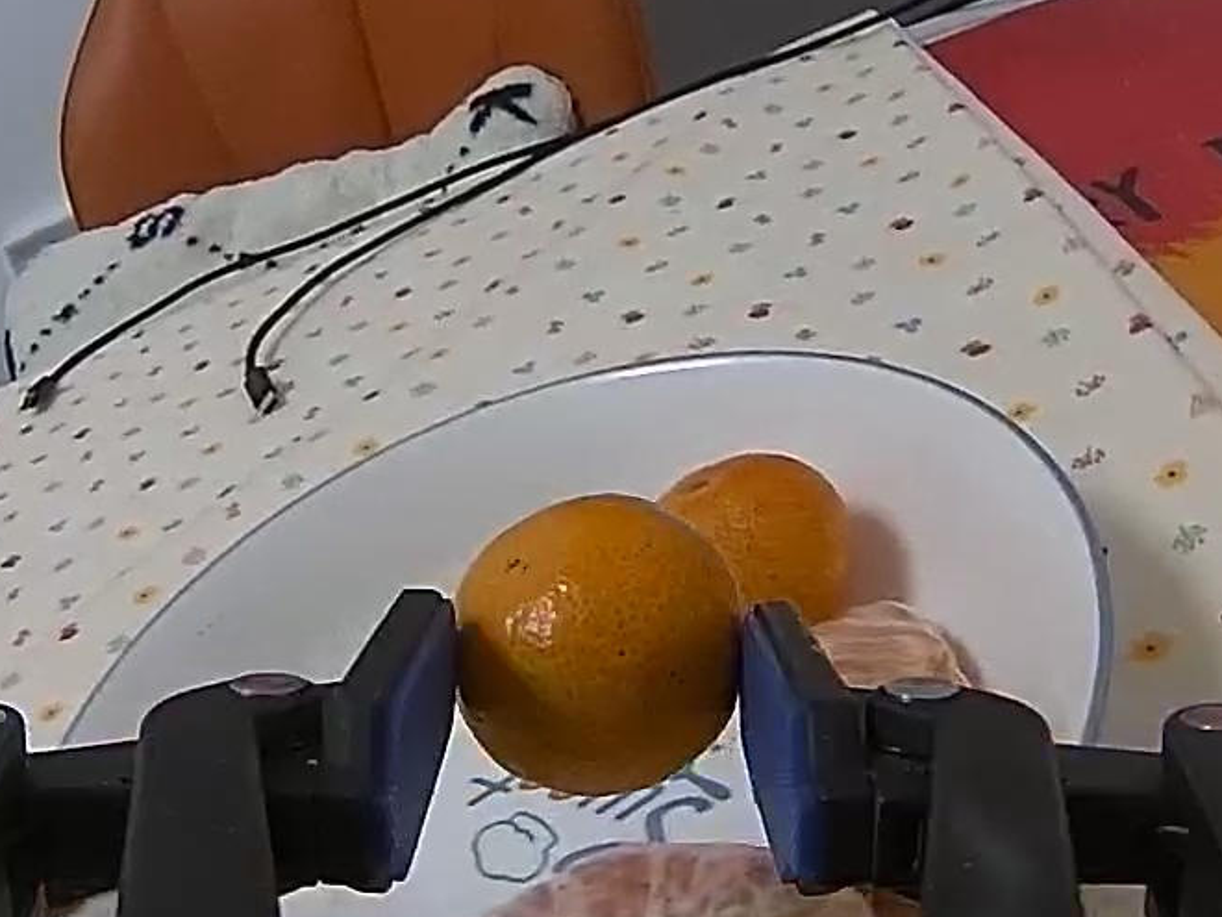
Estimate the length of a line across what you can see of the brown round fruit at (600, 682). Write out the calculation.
Physical span ≈ 3.1 cm
Endpoints: (593, 497), (605, 791)
Span in the image = √((605 - 593)² + (791 - 497)²) = 294 px
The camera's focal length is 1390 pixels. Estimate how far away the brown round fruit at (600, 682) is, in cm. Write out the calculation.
Distance = focal length × physical span / span in the image = 1390 × 3.1 / 294 = 14.7 cm
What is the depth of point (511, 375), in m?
0.430
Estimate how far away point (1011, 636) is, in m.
0.222
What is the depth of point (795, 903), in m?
0.183
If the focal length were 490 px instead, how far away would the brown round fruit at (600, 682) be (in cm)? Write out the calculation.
Distance = focal length × physical span / span in the image = 490 × 3.1 / 294 = 5.2 cm
